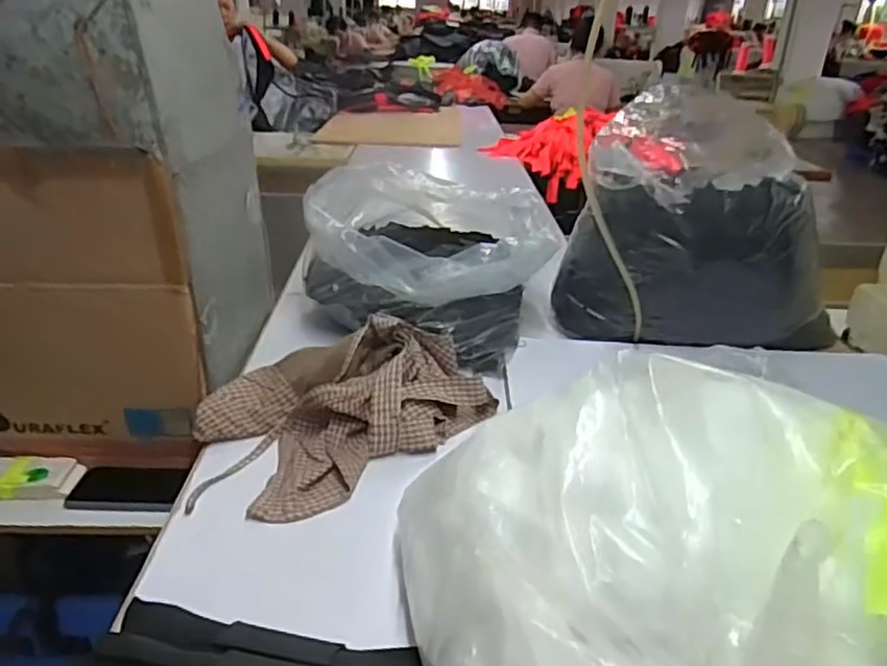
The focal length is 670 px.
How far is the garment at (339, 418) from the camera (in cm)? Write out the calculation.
Endpoints: (183, 511), (464, 370)
Real size ≈ 40.0 cm
Apparent size = √((464 − 183)² + (511 − 370)²) = 314 px
Distance = focal length × real size ÷ apparent size = 670 × 40.0 ÷ 314 = 85.4 cm
